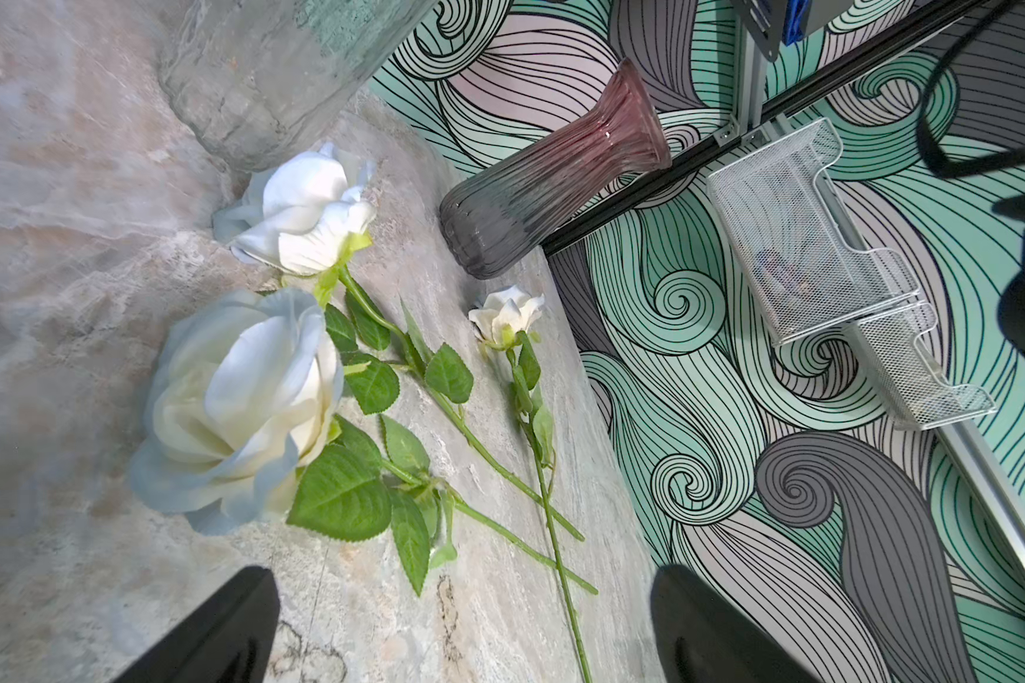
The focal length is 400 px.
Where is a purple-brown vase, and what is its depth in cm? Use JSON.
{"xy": [508, 207], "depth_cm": 40.5}
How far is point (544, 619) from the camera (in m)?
0.32
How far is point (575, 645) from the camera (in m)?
0.35
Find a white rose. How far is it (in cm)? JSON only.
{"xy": [244, 395], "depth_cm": 12.7}
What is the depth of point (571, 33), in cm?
47.3
